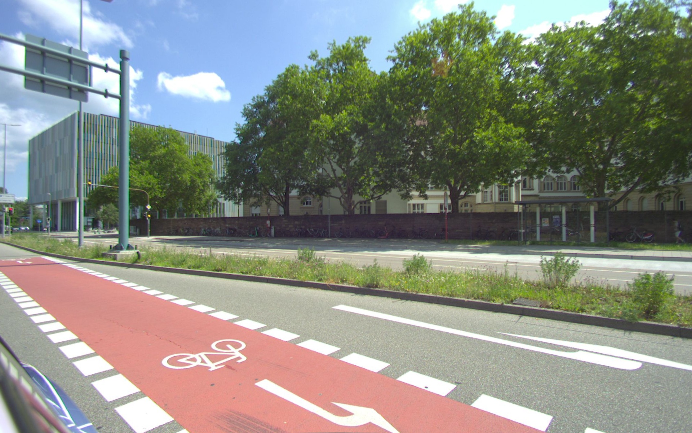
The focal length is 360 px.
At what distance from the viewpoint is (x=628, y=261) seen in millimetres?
14331

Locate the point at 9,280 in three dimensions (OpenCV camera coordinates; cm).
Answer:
(-870, 165, 944)

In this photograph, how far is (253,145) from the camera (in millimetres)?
35819

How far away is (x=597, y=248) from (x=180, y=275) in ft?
63.6

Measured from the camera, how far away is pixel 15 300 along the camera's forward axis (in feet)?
22.7

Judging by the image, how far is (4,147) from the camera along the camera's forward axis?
128ft

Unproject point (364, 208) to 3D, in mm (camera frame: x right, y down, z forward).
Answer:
(3240, -919, 48331)

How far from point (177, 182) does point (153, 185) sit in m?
3.69

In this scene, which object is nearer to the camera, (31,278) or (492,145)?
(31,278)

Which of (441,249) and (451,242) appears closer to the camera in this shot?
(441,249)

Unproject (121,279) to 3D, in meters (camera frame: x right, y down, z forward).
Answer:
(-5.51, 1.58, 9.04)

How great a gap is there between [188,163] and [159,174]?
4178 mm

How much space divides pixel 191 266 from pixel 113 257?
451 centimetres

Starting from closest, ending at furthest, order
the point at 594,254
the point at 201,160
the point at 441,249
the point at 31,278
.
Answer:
the point at 31,278
the point at 594,254
the point at 441,249
the point at 201,160

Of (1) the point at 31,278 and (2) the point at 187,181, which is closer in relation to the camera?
(1) the point at 31,278

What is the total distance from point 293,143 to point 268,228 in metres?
10.9

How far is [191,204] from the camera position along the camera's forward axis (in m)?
63.7

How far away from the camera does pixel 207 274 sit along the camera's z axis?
9.28 meters

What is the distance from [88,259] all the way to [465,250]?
17.5 m

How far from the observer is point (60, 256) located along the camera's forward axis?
48.7 ft

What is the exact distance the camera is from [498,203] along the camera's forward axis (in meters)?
54.6

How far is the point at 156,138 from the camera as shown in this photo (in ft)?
172

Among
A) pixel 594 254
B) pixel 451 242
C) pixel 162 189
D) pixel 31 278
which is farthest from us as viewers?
pixel 162 189
